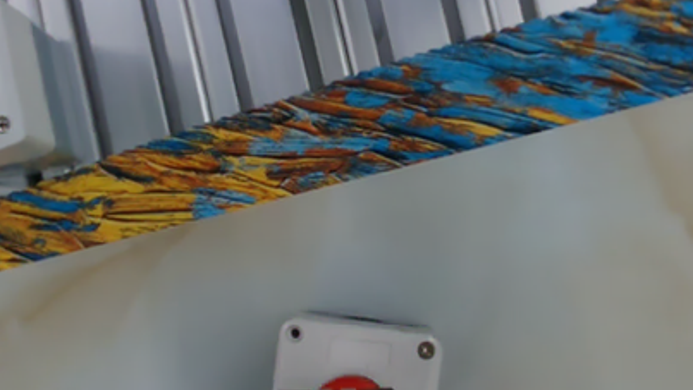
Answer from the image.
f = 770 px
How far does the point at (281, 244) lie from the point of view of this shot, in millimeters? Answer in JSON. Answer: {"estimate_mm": 415}
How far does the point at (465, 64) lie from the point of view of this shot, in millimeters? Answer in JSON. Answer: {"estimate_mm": 419}
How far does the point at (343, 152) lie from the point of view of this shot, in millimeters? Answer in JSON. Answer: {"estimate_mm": 418}
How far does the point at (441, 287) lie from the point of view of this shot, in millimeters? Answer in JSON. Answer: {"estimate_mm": 410}
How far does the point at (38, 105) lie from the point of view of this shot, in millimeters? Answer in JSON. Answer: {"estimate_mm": 375}
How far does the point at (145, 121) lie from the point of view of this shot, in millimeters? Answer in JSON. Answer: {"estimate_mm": 424}
